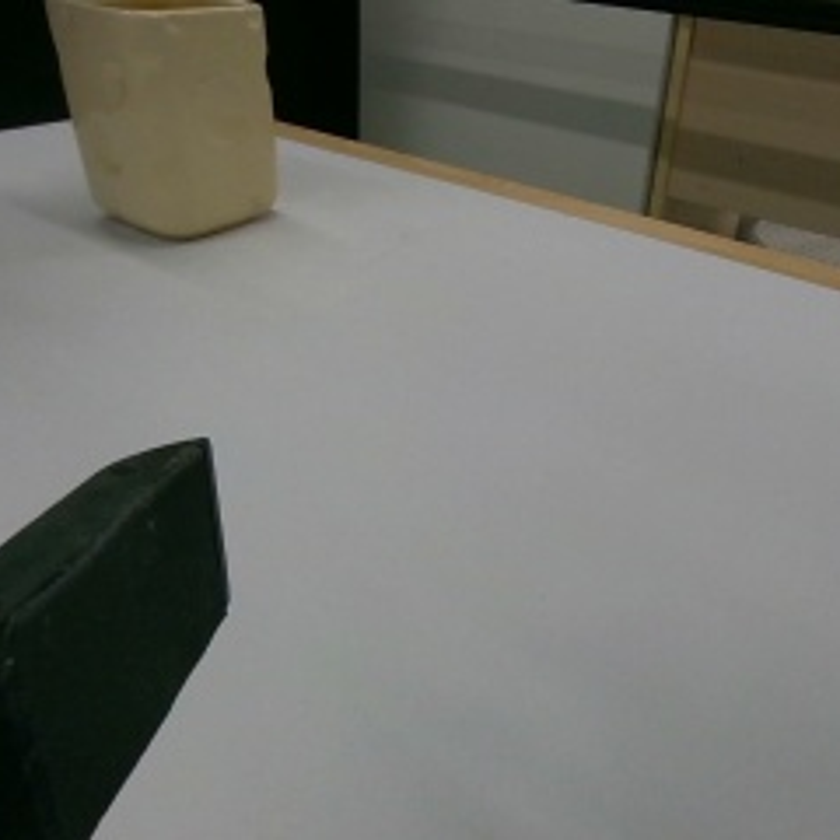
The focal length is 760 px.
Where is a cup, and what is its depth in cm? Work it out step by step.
Location: (173, 110)
Opposite edges: (71, 119), (274, 119)
Size in the image = 274 − 71 = 203 px
Actual size ≈ 10.0 cm
Distance from the camera = focal length × actual size ÷ size in the image = 760 × 10.0 ÷ 203 = 37.4 cm
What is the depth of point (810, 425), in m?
0.287
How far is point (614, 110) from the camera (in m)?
1.475
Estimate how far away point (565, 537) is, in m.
0.227
